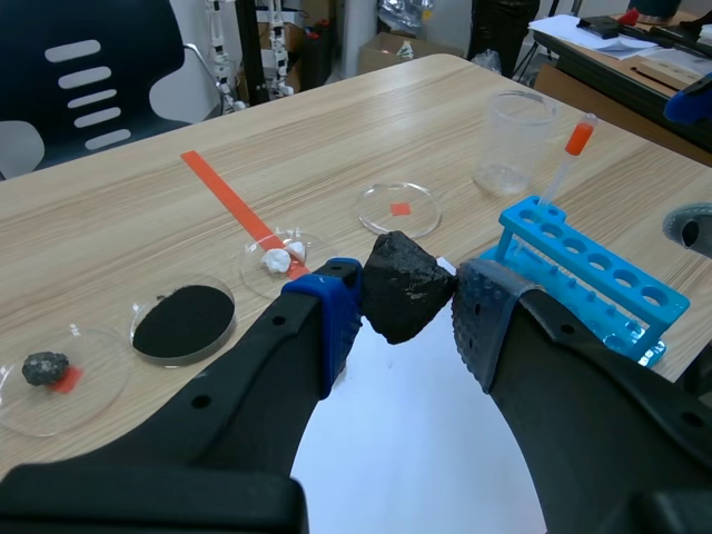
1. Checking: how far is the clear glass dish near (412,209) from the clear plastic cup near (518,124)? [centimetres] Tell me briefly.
Straight line: 13.8 centimeters.
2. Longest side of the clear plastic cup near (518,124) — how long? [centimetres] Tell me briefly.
I'd put the clear plastic cup near (518,124) at 11.5 centimeters.
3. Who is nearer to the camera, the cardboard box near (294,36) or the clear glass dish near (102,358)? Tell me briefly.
the clear glass dish
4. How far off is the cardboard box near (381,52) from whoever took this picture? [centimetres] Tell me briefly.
That's 243.1 centimeters.
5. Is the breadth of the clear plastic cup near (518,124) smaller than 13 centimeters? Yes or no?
yes
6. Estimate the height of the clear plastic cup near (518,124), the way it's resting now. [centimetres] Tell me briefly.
It's 9.4 centimeters tall.
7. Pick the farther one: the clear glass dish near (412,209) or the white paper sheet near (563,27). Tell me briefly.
I'd go with the white paper sheet.
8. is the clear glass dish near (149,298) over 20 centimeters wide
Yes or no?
no
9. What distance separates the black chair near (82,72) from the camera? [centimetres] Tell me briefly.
I'd estimate 93.3 centimeters.
